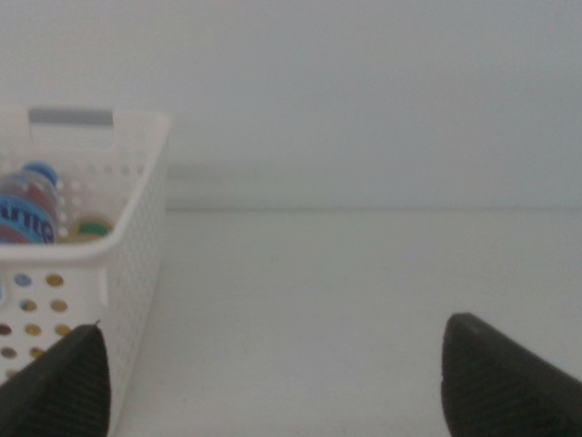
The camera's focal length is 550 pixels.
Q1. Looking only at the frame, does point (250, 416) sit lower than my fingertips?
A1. yes

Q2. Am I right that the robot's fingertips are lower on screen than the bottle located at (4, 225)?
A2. yes

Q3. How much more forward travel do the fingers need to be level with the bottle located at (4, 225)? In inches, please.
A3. roughly 9.5 in

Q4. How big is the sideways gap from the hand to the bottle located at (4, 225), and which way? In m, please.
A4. left 0.172 m

